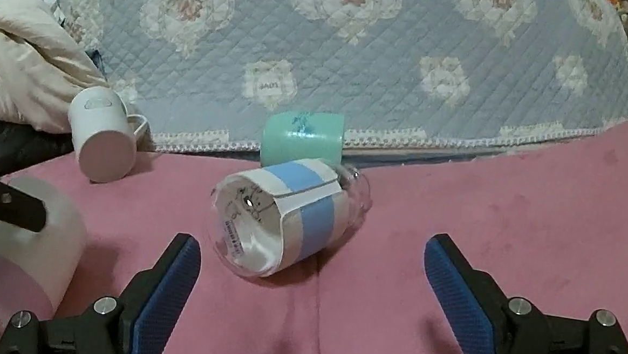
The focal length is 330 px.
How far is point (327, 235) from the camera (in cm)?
24.5
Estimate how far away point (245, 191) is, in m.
0.23
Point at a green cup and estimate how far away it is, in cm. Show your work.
Location: (291, 135)
Edge pixels: (261, 139), (343, 138)
Span in pixels = √((343 - 261)² + (139 - 138)²) = 82 px
Real span ≈ 8.8 cm
Depth = focal length × real span / span in pixels = 330 × 8.8 / 82 = 35.4 cm
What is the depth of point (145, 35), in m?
0.54
